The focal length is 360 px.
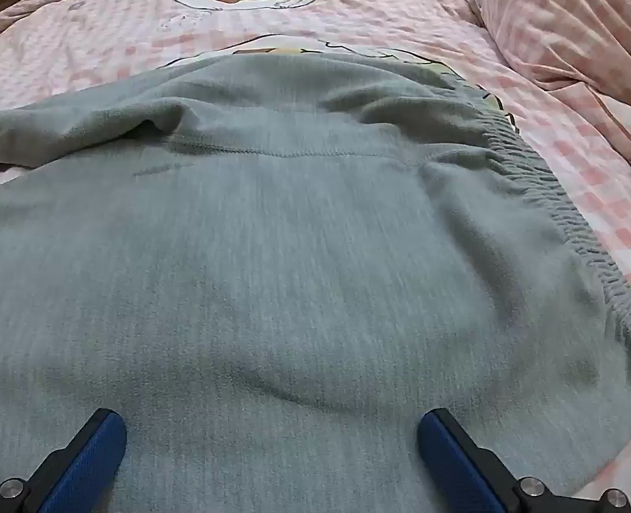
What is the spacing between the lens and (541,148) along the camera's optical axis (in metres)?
0.23

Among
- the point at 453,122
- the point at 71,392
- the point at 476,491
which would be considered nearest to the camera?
the point at 476,491

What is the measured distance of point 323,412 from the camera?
90 mm

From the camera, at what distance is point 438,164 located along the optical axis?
181 mm

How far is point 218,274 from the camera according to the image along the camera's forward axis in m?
0.12

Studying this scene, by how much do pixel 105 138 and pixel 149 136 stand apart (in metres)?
0.03

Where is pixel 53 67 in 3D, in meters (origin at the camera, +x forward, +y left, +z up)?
(0.371, 0.375, 0.310)

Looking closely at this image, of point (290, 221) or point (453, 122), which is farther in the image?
point (453, 122)

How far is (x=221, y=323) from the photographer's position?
10.4cm

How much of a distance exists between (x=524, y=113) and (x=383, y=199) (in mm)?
249

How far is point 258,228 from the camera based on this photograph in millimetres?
139

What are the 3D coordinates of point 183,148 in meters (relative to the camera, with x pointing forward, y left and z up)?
(0.174, 0.068, 0.060)

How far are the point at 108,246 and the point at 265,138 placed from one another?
0.10 metres

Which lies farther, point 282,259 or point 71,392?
point 282,259

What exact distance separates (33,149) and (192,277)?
0.16 m

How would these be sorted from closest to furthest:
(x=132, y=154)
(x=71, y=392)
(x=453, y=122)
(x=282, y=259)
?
(x=71, y=392)
(x=282, y=259)
(x=132, y=154)
(x=453, y=122)

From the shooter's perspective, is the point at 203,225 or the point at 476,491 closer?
the point at 476,491

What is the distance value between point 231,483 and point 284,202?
11.2cm

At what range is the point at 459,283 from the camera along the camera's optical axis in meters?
0.13

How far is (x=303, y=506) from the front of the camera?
0.07 meters

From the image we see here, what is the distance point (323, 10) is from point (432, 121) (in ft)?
1.74

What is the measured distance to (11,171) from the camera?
0.558 feet

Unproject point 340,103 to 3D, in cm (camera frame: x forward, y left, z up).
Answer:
(22.8, -1.9, 10.5)
